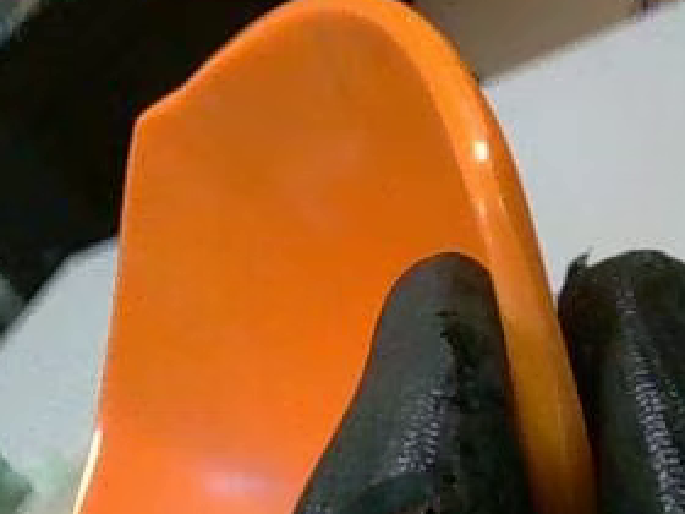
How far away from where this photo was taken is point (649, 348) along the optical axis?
0.071 meters

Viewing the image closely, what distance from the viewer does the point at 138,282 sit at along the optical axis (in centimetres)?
19.5

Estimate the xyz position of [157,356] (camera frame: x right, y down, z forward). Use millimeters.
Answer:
(-35, 19, 200)

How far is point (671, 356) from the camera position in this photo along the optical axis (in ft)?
0.228

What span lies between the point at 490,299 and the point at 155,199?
0.381 feet

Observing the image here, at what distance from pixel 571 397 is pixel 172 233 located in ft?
0.417

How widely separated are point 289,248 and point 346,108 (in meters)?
0.043

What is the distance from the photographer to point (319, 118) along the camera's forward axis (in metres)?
0.145

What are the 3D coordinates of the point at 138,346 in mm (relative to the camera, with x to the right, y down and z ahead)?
(-39, 17, 200)

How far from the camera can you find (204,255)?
0.614 ft

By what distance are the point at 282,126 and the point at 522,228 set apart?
8.1 cm

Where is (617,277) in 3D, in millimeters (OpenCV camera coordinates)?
(23, 2, 80)

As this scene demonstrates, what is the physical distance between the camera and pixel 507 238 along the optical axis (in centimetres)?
7.7

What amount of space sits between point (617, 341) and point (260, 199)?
106 millimetres

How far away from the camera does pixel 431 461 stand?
0.210 ft

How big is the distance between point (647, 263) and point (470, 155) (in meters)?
0.017

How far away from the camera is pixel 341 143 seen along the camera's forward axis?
14.5 centimetres

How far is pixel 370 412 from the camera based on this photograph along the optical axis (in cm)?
7.0
